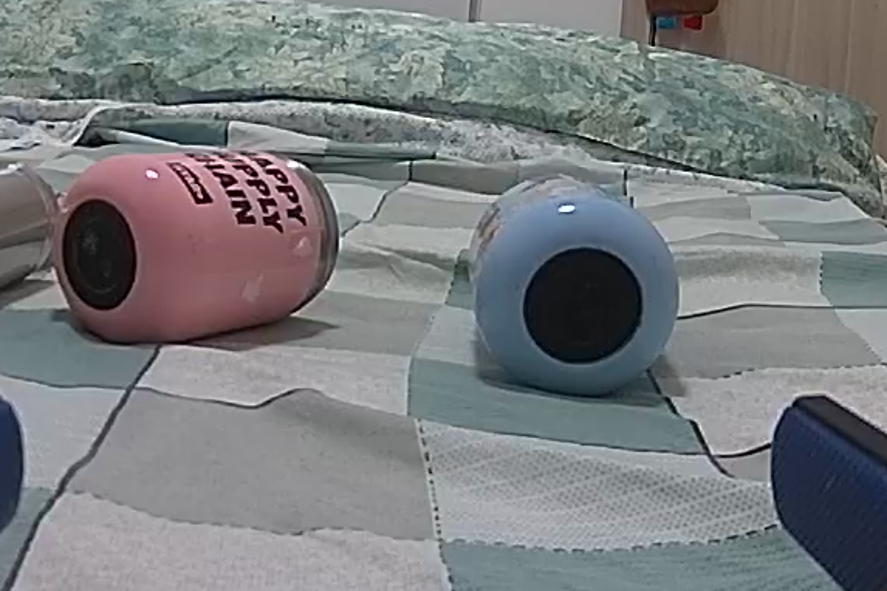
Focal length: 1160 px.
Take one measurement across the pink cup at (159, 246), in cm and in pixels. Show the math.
Physical size ≈ 12.9 cm
Endpoints: (55, 253), (337, 236)
Size in pixels = √((337 − 55)² + (253 − 236)²) = 283 px
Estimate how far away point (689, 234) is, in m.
0.776
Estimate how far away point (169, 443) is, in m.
0.337
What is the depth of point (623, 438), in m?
0.380
